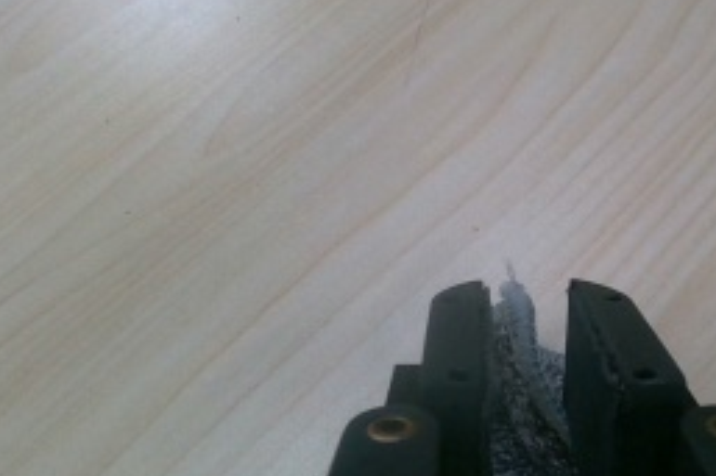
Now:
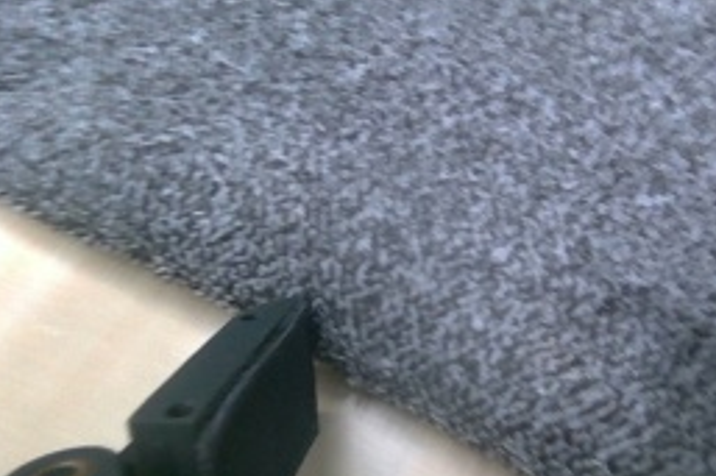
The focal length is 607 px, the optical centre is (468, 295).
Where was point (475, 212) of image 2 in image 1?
out of view
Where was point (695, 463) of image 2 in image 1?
moved
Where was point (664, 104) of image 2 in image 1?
out of view
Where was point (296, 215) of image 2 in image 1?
out of view
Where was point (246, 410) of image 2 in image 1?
on the gripper
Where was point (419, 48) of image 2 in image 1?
out of view
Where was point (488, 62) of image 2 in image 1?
out of view
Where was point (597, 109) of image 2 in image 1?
out of view
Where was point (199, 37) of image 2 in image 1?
out of view
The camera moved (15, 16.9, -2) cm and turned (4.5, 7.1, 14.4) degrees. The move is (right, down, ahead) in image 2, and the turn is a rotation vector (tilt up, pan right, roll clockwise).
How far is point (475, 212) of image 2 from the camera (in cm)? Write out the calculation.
Match in image 1: out of view, so can't triangulate
Depth by eye ≈ 10.6 cm
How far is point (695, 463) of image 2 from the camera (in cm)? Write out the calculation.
Match in image 1: it moved, so can't triangulate
Depth by eye ≈ 9.0 cm
